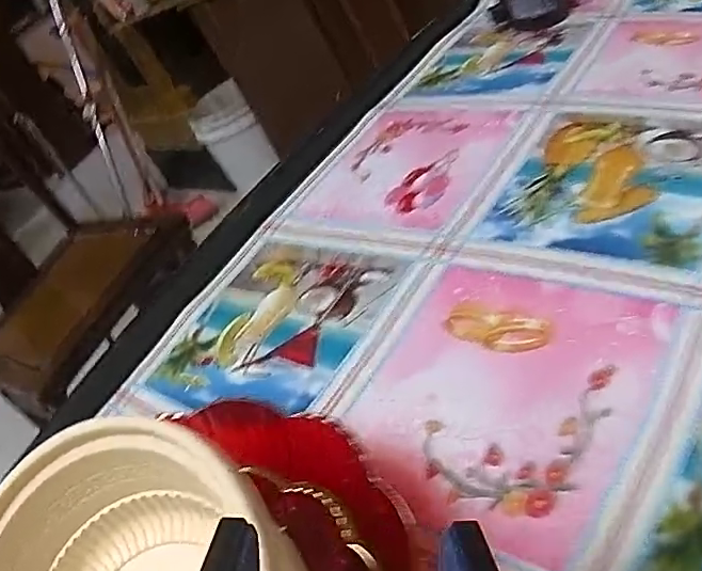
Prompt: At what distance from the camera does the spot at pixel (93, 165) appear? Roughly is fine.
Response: About 3.3 meters.

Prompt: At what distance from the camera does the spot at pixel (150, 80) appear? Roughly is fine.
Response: About 2.2 meters.

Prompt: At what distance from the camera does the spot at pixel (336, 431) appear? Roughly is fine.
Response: About 0.2 meters.

